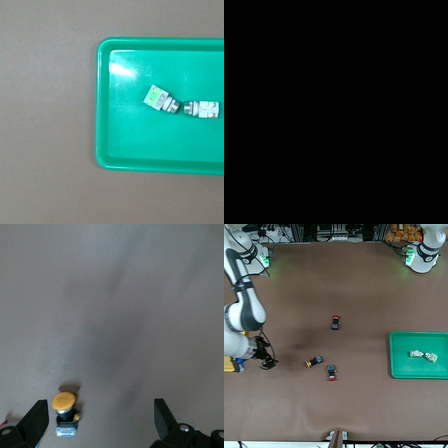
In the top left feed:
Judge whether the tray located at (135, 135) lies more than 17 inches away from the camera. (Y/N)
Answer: Y.
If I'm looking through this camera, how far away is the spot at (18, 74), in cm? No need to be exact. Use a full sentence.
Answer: The range from the camera to the spot at (18, 74) is 64 centimetres.
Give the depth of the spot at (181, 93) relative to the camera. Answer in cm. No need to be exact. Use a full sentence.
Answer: Seen from the camera, the spot at (181, 93) lies at a depth of 59 centimetres.
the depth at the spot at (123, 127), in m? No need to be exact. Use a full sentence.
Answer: The z-distance from the camera to the spot at (123, 127) is 0.62 metres.
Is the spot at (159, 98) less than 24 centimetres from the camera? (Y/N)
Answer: N.
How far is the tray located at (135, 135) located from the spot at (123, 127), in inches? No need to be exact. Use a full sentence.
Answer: The tray located at (135, 135) and the spot at (123, 127) sit about 1 inch from each other.
